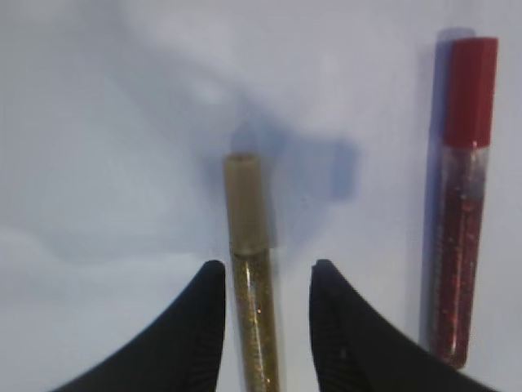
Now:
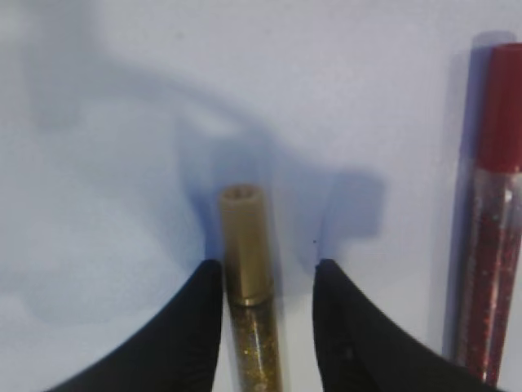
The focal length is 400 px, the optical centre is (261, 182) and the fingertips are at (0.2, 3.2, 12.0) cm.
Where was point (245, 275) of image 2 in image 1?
[244, 228]
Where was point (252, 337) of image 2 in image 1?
[249, 284]
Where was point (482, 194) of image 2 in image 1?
[447, 168]
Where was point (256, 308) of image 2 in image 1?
[253, 258]
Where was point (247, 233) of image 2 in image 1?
[246, 191]
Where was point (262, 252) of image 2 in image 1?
[258, 209]
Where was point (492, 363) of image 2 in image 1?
[461, 325]
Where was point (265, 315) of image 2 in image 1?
[261, 264]
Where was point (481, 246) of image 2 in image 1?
[447, 215]
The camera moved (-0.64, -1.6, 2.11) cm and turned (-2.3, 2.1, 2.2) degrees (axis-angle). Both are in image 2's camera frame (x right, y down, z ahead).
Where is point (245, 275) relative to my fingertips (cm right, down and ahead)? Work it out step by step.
Same point in image 1: (244, 228)
Lens distortion: small
Without the rotation = (244, 228) rotated by (2.3, -2.1, -2.2) degrees = (231, 213)
Disparity in y = 213 − 275 = -62 px
Pixels from centre = 213 − 182 = 31 px
Depth = (focal length × move down − pixels from centre × move ahead) / disparity = (400 × (-1.6) − 31 × 2.11) / (-62) = (-640 − 65.41) / (-62) = -705.41 / (-62) = 11.4 cm
Right of the camera = (x − centre x) × depth / focal length = (245 − 261) × 11.4 / 400 = -0.5 cm
Down from the camera = (y − centre y) × depth / focal length = (275 − 182) × 11.4 / 400 = 2.7 cm
Offset = (right, down, depth) − fingertips = (-0.5, 2.7, 11.4) − (0.2, 3.2, 12.0) = (-0.7, -0.5, -0.6) cm
Would closing now pinch that exact spot? yes
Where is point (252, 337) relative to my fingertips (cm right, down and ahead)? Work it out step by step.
Same point in image 1: (249, 284)
Lens distortion: small
Without the rotation = (249, 284) rotated by (2.3, -2.1, -2.2) degrees = (238, 268)
Disparity in y = 268 − 337 = -69 px
Pixels from centre = 268 − 182 = 86 px
Depth = (focal length × move down − pixels from centre × move ahead) / disparity = (400 × (-1.6) − 86 × 2.11) / (-69) = (-640 − 181.46) / (-69) = -821.46 / (-69) = 11.9 cm
Right of the camera = (x − centre x) × depth / focal length = (252 − 261) × 11.9 / 400 = -0.3 cm
Down from the camera = (y − centre y) × depth / focal length = (337 − 182) × 11.9 / 400 = 4.6 cm
Offset = (right, down, depth) − fingertips = (-0.3, 4.6, 11.9) − (0.2, 3.2, 12.0) = (-0.5, 1.4, -0.1) cm
Would closing now pinch that exact spot? maybe
